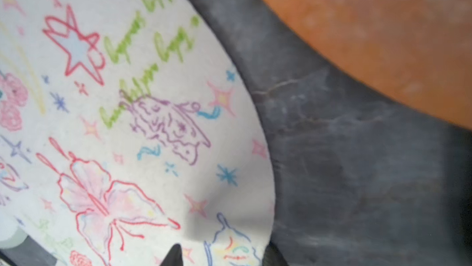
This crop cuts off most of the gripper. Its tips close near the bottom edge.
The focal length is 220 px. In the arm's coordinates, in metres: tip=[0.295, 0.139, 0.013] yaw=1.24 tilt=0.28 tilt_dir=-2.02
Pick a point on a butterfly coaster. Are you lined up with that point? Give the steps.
Butterfly coaster: pixel (108, 110)
Where the gripper would land: (223, 253)
Gap right in the image ≈ -0.045 m
Gap up in the image ≈ 0.057 m
Image right, in the arm's axes = (cos(yaw), sin(yaw)) = (cos(1.24), sin(1.24)) = (0.325, 0.946)
Image up, in the arm's axes = (-sin(yaw), cos(yaw)) = (-0.946, 0.325)
Move = gap right × image right + gap up × image up = -0.045 × (0.325, 0.946) + 0.057 × (-0.946, 0.325) = (-0.069, -0.024) m
New position = tip + move = (0.295, 0.139) + (-0.069, -0.024) = (0.226, 0.115) m
Distance to move = √((-0.069)² + (-0.024)²) = 0.073 m
Lined up (within 0.02 m)? 0.073 ≥ 0.02, so no
